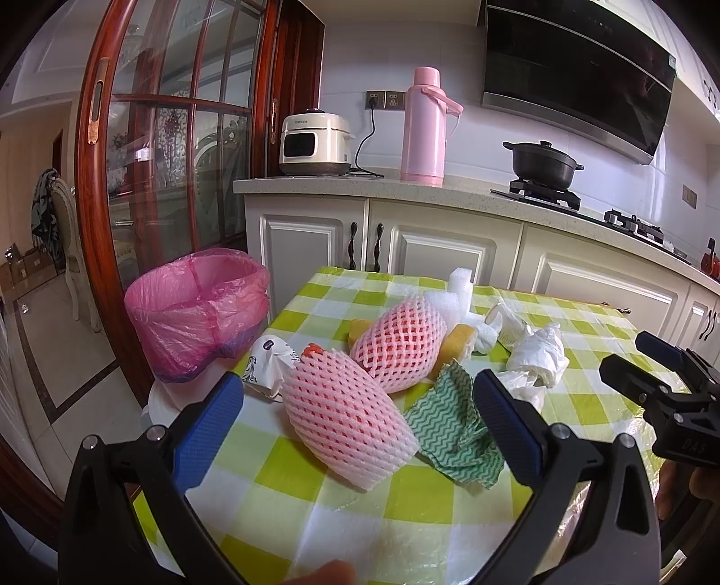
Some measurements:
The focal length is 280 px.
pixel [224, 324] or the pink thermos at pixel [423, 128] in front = pixel [224, 324]
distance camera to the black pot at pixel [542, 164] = 25.0 inches
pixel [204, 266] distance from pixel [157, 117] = 18.9 inches
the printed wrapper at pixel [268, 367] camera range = 10.5 inches
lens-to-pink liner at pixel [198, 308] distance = 11.5 inches
